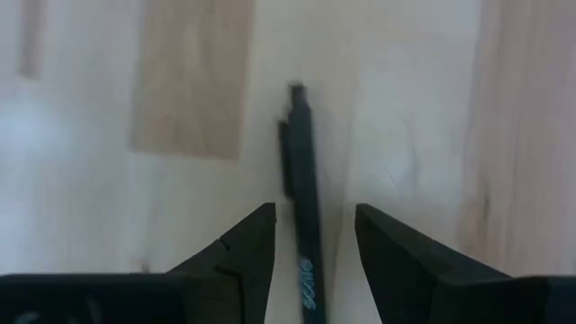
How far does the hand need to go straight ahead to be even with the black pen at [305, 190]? 0.6 cm
